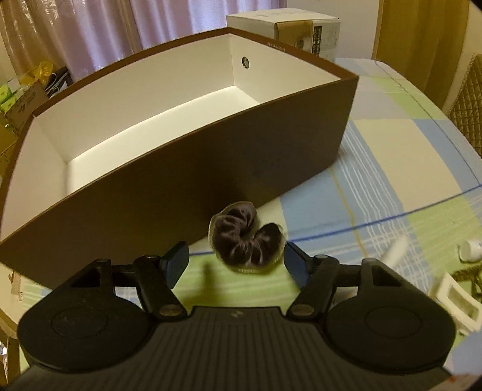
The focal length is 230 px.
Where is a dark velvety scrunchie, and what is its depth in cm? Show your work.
Position in the image: (247, 237)
Edge pixels: (218, 213), (273, 265)
Span in the image = sqrt((273 - 218)^2 + (265 - 213)^2) = 76 px
True span: about 6.1 cm
Distance = focal length * true span / span in the image = 230 * 6.1 / 76 = 18.5 cm
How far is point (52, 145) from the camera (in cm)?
26.3
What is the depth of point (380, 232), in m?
0.195
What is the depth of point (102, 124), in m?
0.299
